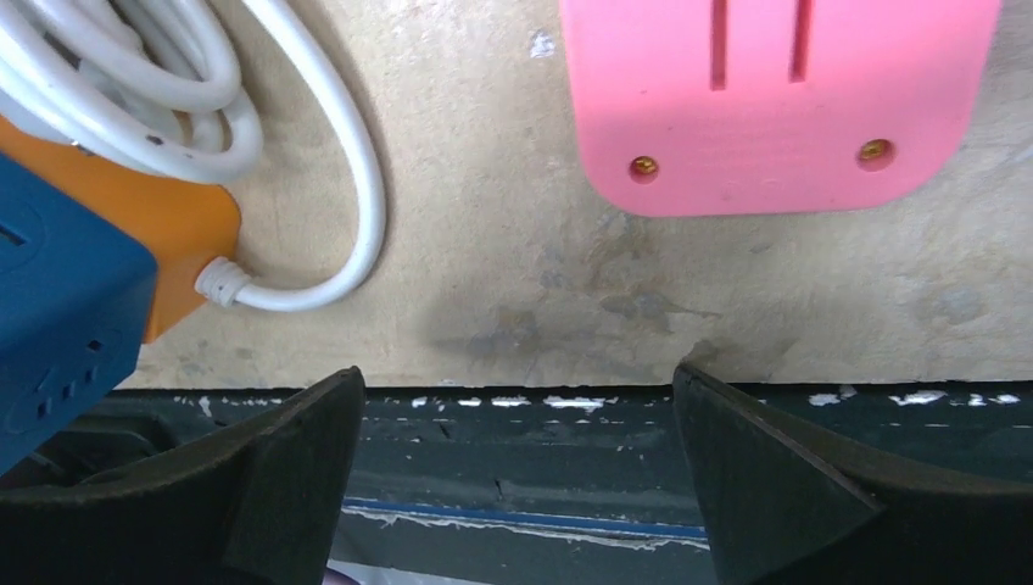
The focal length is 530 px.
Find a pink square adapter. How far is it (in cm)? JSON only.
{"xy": [765, 106], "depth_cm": 9.2}
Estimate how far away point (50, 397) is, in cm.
12.8
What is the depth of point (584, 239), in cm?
13.5
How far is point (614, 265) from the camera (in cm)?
13.7
